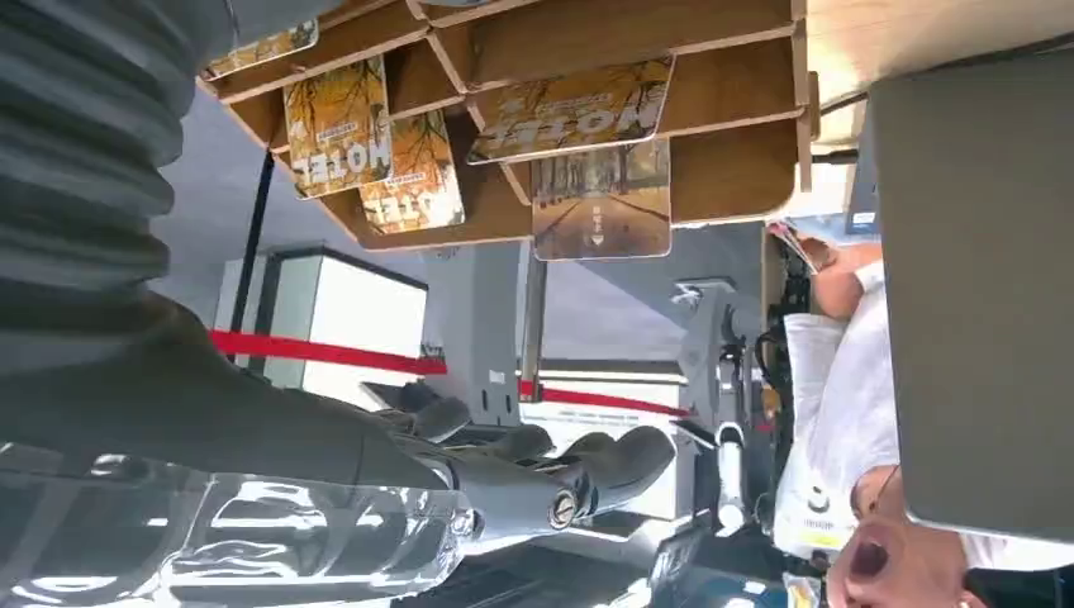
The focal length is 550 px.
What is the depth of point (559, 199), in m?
0.210
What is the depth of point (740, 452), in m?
2.018
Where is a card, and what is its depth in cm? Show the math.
Pixel: (598, 189)
Edges: (532, 204), (669, 197)
Apparent size = sqrt((669 - 532)^2 + (204 - 197)^2) = 137 px
Real size ≈ 5.3 cm
Distance = focal length * real size / apparent size = 550 * 5.3 / 137 = 21.3 cm
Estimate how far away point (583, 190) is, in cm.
20.6
